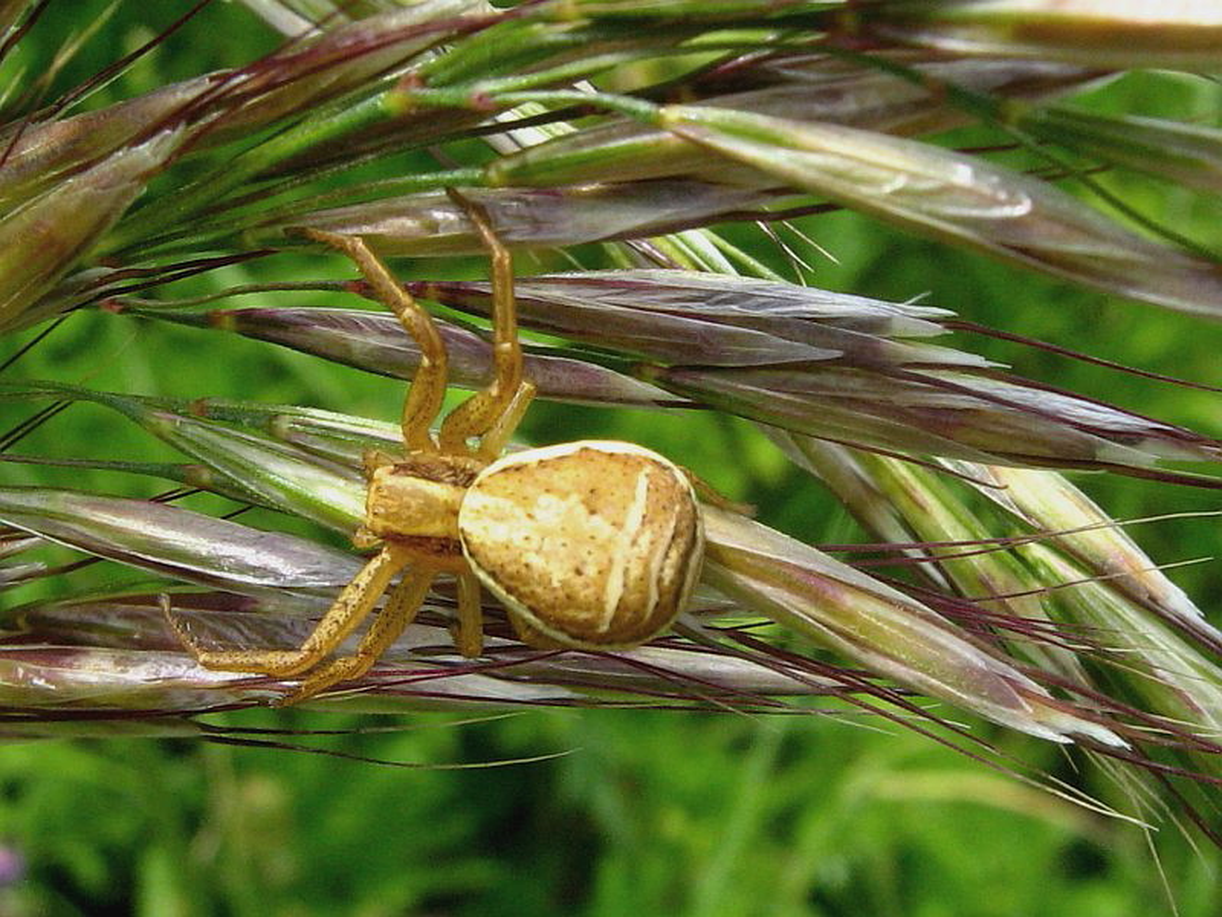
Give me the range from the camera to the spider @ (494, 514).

Approx. 49 mm

